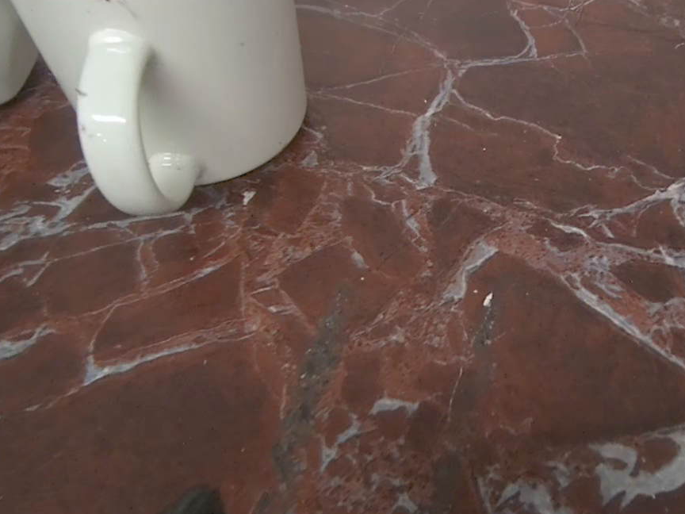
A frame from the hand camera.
distance from camera to the red-inside mug at pixel (152, 13) (inches)? ~6.6 inches.
Please tell me the depth of point (478, 113) as seen from the camera. (in inches) ~9.7 inches.
what depth is point (229, 247) at
(in inches) ~8.5 inches.
which one is more distant point (436, 36) or point (31, 252) Point (436, 36).
how much farther is point (65, 130) compared to point (228, 84)
(in inches) ~2.4 inches.
Tell me the distance between the camera and point (160, 377). (in inches) ~7.5 inches.
